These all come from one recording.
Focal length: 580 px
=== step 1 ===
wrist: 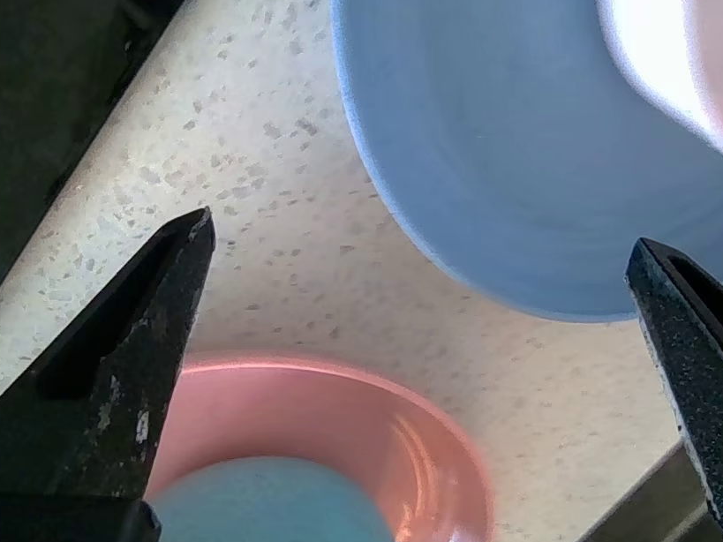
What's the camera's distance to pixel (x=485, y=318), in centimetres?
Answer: 20.9 cm
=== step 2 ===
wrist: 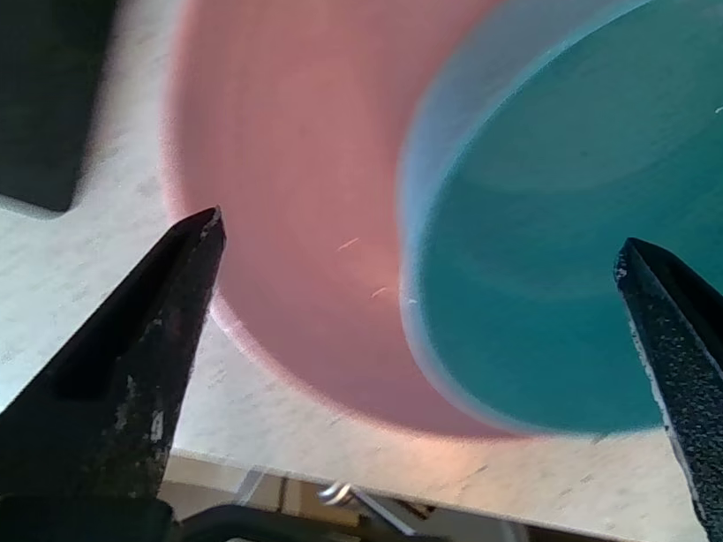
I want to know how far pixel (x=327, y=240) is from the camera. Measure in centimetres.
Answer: 18.2 cm
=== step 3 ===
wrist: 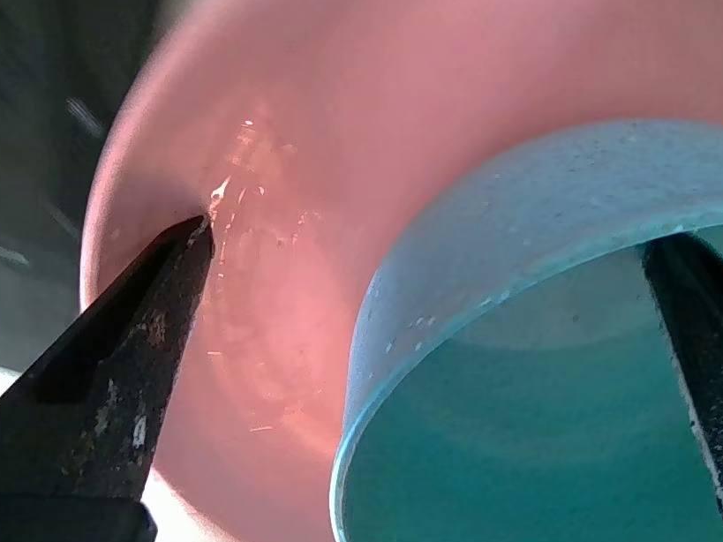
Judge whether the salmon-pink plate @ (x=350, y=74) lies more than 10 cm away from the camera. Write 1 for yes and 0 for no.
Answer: 1
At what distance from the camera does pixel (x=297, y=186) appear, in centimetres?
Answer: 13.7 cm
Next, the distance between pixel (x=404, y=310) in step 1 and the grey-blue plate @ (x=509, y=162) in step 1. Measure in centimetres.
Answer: 6.1 cm
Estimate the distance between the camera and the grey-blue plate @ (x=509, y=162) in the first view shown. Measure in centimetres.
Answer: 17.5 cm
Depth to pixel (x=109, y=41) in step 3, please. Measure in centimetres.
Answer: 11.2 cm
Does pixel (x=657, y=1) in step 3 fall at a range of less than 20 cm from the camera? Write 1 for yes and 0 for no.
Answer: 1
